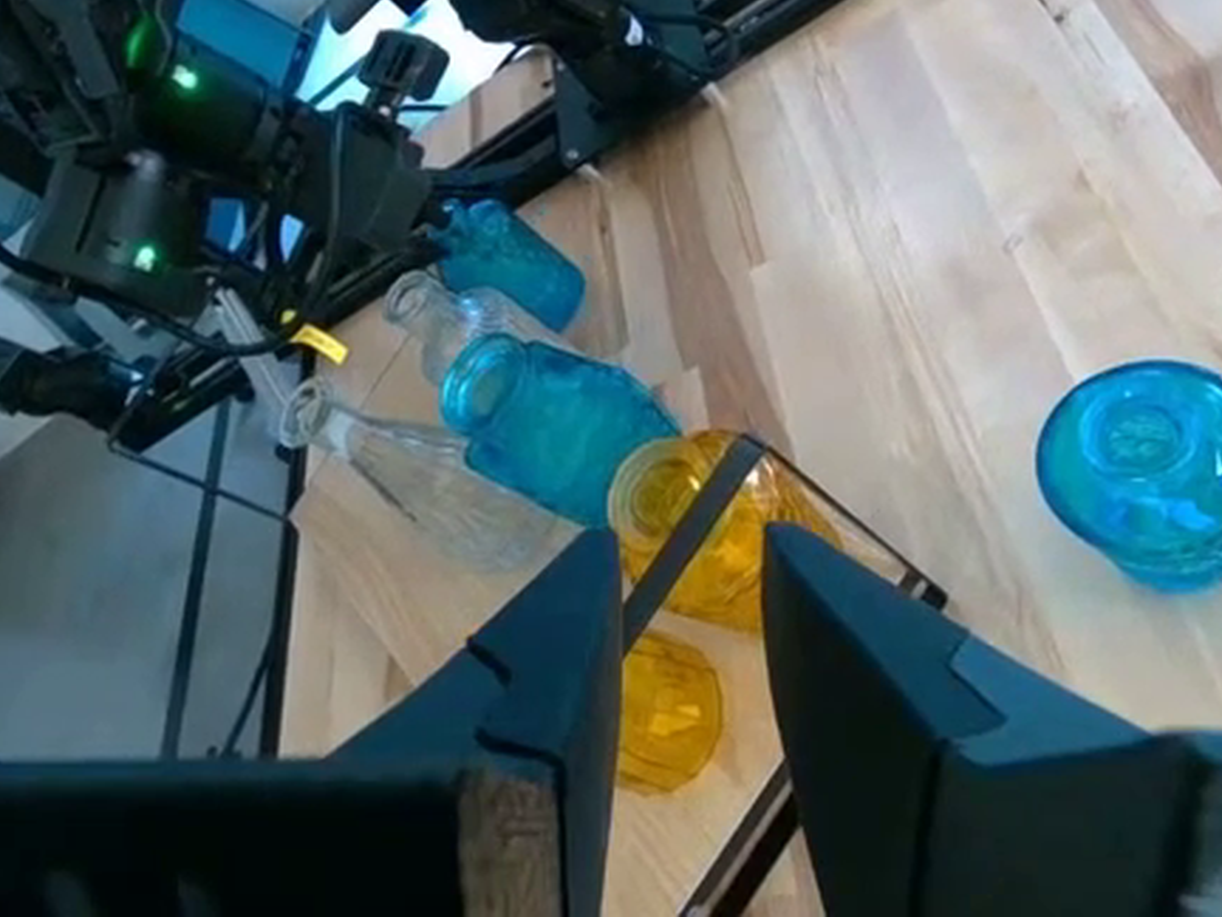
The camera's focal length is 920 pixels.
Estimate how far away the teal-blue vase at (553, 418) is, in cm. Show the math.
Actual size: about 6.3 cm
Opposite edges: (515, 491), (584, 361)
Apparent size = sqrt((584 - 515)^2 + (491 - 361)^2) = 147 px
Depth = focal length * actual size / apparent size = 920 * 6.3 / 147 = 39.4 cm
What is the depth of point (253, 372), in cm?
77.2
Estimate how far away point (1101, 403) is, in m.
0.306
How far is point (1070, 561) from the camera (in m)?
0.377
